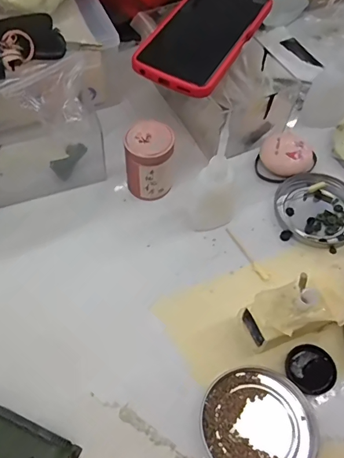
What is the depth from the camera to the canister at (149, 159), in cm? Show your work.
Opposite edges: (149, 119), (149, 200)
True size parallel to the image plane: about 7.6 cm
Size in pixels = 200 - 119 = 81 px
Focal length: about 420 px
Distance from the camera = focal length * true size / size in pixels = 420 * 7.6 / 81 = 39.4 cm
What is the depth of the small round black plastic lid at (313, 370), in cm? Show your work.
Opposite edges: (284, 370), (336, 370)
True size parallel to the image plane: about 3.9 cm
Size in pixels = 336 - 284 = 52 px
Distance from the camera = focal length * true size / size in pixels = 420 * 3.9 / 52 = 31.5 cm
